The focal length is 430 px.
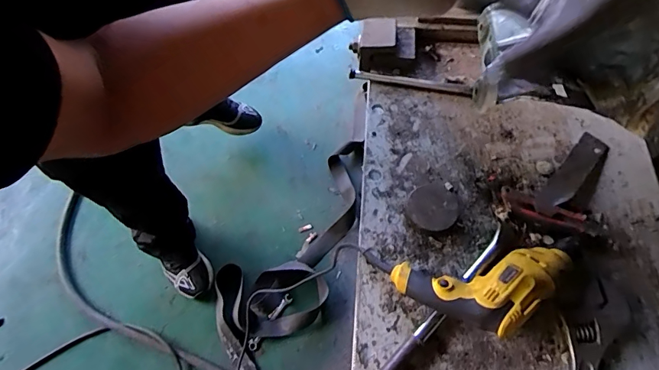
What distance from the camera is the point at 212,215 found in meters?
1.29

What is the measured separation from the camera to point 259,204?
1.31 m

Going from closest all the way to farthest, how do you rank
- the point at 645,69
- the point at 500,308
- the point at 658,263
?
the point at 645,69 < the point at 500,308 < the point at 658,263

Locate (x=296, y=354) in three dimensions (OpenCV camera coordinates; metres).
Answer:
(-0.085, 0.434, 1.108)

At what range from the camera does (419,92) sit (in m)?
0.83

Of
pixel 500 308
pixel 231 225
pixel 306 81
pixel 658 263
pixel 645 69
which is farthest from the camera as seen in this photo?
pixel 306 81

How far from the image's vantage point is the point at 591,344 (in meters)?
0.59

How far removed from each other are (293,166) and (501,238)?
0.82 m

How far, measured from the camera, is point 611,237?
68.4 cm

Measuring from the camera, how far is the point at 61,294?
115.2 centimetres

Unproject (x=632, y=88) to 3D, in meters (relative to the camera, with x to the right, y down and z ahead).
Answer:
(0.244, -0.078, 0.349)

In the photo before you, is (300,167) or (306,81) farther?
(306,81)

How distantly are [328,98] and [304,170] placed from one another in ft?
0.98

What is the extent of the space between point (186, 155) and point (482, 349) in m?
1.04

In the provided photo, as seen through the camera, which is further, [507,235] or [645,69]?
[507,235]

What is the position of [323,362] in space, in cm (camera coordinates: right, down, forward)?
(-1.5, 45.2, 109.9)

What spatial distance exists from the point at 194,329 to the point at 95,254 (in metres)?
0.38

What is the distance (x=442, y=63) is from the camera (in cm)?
87.5

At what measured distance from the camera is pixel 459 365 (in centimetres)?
59.9

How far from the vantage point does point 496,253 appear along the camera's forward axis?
65.8cm

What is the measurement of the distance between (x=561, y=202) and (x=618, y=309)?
0.585 feet

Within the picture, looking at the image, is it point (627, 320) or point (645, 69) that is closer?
point (645, 69)

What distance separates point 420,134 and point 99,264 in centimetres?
97.2
